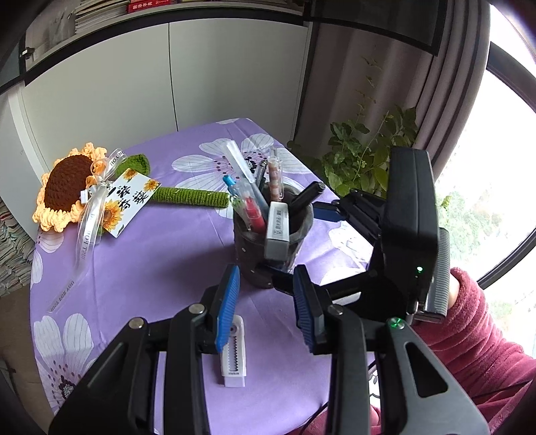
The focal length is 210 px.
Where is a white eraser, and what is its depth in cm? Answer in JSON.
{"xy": [276, 245], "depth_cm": 14.4}
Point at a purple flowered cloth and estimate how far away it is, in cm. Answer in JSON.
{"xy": [174, 251], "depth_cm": 24.5}
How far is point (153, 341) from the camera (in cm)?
5.6
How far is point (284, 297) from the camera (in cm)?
22.1
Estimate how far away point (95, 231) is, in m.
0.204
